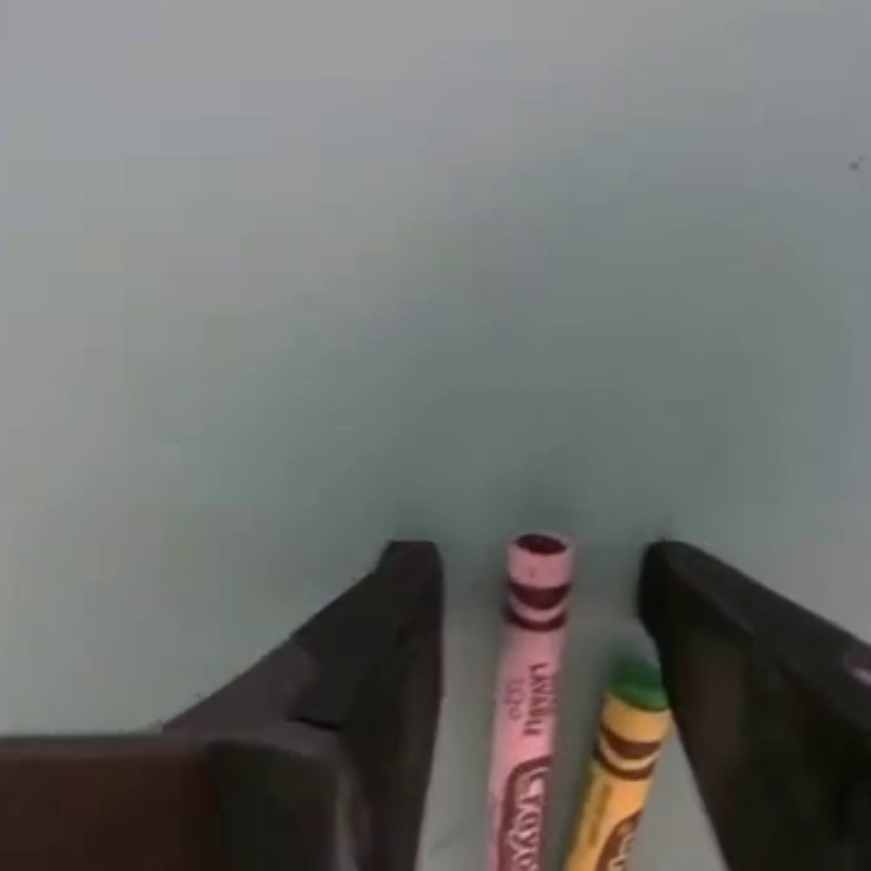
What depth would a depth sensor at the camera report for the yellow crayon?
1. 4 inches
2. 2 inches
1
